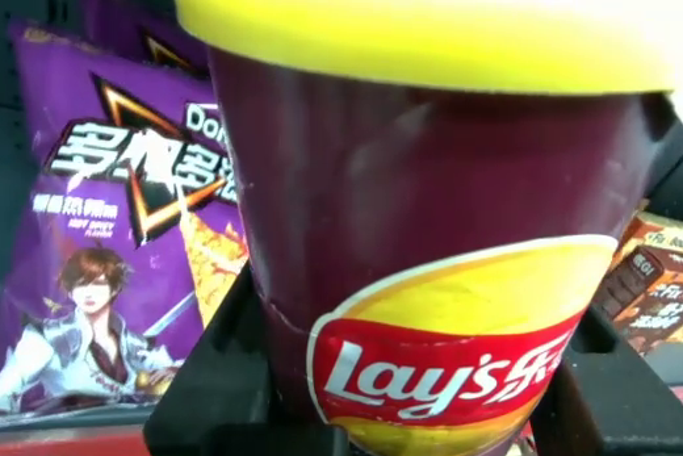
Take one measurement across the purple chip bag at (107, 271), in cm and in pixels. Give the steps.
True span: about 20.7 cm
Opposite edges: (86, 408), (141, 64)
Apparent span = sqrt((141 - 86)^2 + (408 - 64)^2) = 348 px
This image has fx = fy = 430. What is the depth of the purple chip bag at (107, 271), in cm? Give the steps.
Distance from the camera = focal length * true span / apparent span = 430 * 20.7 / 348 = 25.6 cm
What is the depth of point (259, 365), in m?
0.081
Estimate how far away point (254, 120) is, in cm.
5.2
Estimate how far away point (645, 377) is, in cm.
7.8
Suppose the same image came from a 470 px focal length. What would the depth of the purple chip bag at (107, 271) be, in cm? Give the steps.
Distance from the camera = focal length * true span / apparent span = 470 * 20.7 / 348 = 28.0 cm
